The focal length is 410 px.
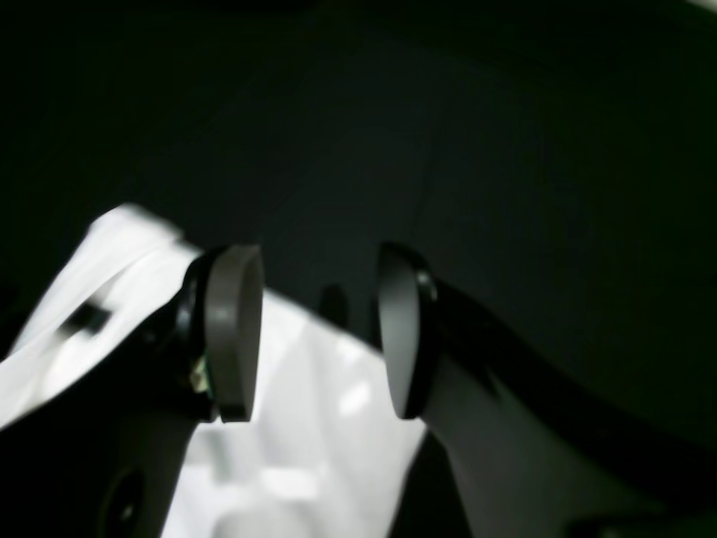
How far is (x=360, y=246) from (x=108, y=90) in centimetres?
27.6

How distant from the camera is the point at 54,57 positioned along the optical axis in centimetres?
36.3

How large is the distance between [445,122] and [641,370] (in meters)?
0.226

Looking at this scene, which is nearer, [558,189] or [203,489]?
[203,489]

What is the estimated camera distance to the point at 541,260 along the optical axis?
0.305m

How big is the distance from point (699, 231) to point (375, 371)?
0.251 meters

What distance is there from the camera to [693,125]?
14.01 inches

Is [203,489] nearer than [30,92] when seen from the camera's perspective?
Yes

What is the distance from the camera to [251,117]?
350 millimetres

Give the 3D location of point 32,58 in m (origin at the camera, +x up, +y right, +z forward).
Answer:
(0.203, -0.313, 0.361)

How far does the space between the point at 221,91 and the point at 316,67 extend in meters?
0.089

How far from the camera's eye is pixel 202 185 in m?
0.322

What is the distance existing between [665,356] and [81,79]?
1.700ft

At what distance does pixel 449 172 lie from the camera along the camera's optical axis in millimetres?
330

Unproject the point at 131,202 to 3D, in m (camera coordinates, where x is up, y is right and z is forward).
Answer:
(0.053, -0.183, 0.311)

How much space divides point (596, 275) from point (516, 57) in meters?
0.206

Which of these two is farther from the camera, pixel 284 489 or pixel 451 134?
pixel 451 134

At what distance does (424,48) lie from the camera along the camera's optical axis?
1.252 ft

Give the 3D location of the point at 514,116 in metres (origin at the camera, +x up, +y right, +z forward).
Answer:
(0.125, 0.126, 0.350)

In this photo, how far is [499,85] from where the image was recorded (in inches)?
14.28

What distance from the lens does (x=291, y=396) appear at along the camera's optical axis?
0.853 ft
